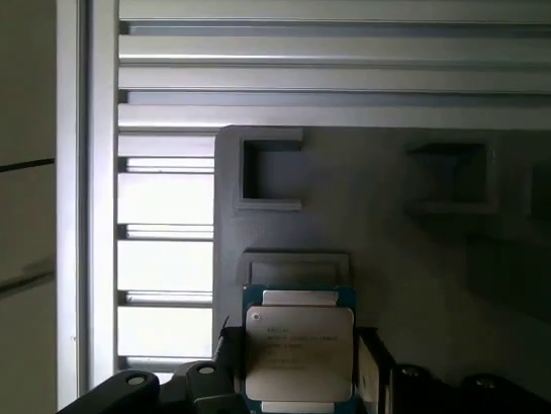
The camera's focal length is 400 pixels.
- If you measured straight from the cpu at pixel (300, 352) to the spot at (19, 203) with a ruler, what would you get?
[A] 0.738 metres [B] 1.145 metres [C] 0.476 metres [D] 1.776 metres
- [B]
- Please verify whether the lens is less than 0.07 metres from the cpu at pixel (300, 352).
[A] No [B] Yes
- [A]
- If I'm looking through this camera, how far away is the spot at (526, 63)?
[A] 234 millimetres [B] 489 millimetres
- [A]
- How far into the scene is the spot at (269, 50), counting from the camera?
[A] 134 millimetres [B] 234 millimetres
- [B]
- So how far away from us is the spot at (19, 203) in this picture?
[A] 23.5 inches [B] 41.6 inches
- [B]
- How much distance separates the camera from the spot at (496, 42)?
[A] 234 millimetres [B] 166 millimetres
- [A]
